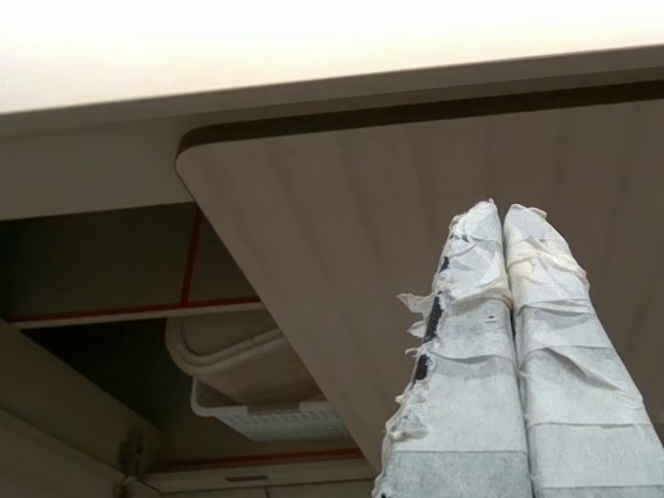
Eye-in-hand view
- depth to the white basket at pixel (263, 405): 996 millimetres
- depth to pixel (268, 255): 497 millimetres
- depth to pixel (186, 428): 1158 millimetres
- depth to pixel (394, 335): 606 millimetres
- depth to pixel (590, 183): 409 millimetres
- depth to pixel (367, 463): 1039 millimetres
